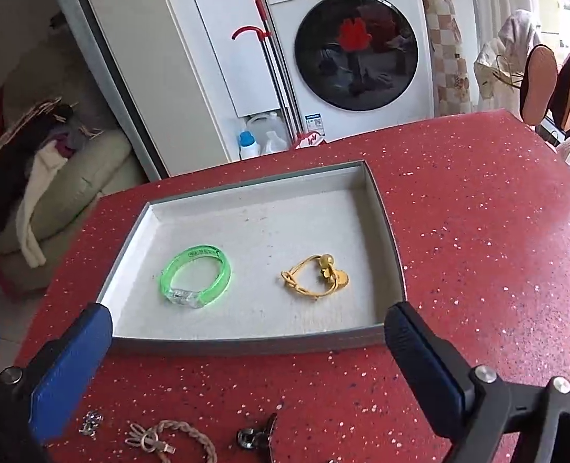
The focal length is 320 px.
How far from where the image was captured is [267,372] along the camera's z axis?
244mm

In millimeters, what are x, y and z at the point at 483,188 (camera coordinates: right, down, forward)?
(237, -46, 329)

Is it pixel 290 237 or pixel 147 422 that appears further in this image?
pixel 290 237

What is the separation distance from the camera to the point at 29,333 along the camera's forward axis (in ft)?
1.055

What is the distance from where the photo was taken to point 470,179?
346 millimetres

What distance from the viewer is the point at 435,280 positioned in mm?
267

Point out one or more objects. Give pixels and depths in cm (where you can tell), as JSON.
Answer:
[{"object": "braided bracelet", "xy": [177, 449]}, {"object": "dark hair clip", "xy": [259, 439], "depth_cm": 18.8}, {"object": "washing machine", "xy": [356, 49], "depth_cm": 108.3}, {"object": "grey tray", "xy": [256, 342], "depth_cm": 23.3}]

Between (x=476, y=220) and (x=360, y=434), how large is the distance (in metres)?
0.239

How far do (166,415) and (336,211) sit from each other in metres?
0.270

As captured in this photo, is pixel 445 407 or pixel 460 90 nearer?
pixel 445 407

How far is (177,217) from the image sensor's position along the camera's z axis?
1.383ft

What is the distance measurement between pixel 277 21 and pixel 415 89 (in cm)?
62.2

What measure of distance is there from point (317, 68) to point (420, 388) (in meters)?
1.264

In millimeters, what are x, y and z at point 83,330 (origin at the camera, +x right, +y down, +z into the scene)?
(-61, 32, 82)

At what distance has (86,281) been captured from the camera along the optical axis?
1.241 feet

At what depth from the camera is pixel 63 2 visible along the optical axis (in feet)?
2.295

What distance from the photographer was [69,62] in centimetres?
111.9

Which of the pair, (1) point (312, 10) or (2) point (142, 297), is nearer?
(2) point (142, 297)
